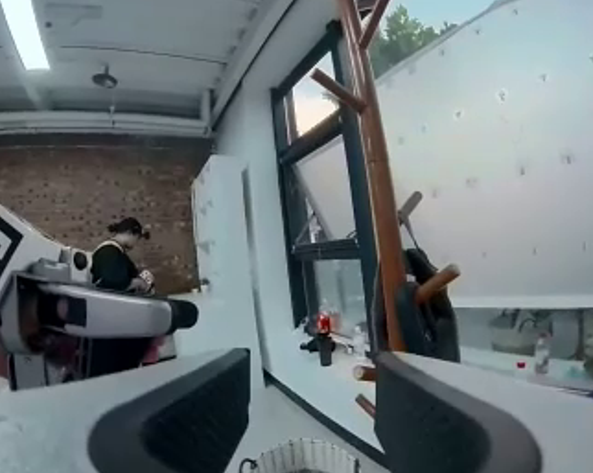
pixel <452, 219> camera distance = 1.145 m
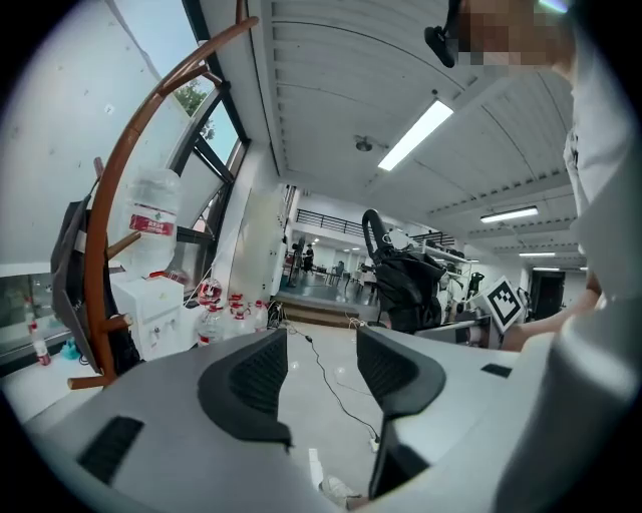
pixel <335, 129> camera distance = 1.698 m
